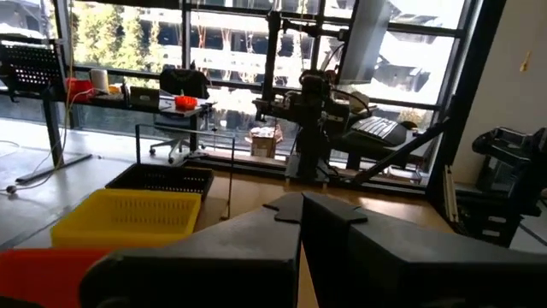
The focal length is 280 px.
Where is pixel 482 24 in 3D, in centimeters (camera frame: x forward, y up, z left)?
(66.0, 32.0, -49.8)

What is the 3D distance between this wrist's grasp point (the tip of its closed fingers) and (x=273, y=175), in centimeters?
72.0

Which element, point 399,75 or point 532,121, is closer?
point 532,121

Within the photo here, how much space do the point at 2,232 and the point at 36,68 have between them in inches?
49.30

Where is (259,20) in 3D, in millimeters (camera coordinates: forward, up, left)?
(3013, 1487, 185)

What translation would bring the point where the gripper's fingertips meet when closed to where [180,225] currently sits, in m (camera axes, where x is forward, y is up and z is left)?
(0.326, -0.089, 0.161)

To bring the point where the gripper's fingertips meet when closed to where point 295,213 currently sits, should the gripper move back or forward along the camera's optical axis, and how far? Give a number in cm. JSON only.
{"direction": "back", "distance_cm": 2.7}

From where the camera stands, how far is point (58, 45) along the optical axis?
2.134 metres

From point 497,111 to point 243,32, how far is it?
8.212 ft

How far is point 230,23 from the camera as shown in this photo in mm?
3054

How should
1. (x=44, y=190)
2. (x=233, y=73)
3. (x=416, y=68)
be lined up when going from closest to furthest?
1. (x=44, y=190)
2. (x=416, y=68)
3. (x=233, y=73)

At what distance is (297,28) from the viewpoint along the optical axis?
1.245 m

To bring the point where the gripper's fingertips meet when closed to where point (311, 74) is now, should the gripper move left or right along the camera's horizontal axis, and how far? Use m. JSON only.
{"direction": "right", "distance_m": 0.074}

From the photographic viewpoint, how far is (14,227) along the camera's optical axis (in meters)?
1.776

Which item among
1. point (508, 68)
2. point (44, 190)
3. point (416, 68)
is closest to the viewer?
point (508, 68)

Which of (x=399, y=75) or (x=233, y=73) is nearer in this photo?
(x=399, y=75)

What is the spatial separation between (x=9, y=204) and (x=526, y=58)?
12.878 feet

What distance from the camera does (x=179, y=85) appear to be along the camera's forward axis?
2.811m

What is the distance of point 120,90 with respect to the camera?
8.159 feet

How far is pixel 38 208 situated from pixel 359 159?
2296mm

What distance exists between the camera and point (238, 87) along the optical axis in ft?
10.421

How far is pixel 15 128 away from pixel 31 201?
199.4 cm

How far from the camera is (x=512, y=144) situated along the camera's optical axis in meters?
0.789

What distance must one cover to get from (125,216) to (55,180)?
265.2cm

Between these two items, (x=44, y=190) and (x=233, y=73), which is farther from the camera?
(x=233, y=73)

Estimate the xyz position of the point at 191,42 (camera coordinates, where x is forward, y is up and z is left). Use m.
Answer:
(3.155, 1.314, 0.967)

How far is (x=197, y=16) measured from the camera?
307.1 cm
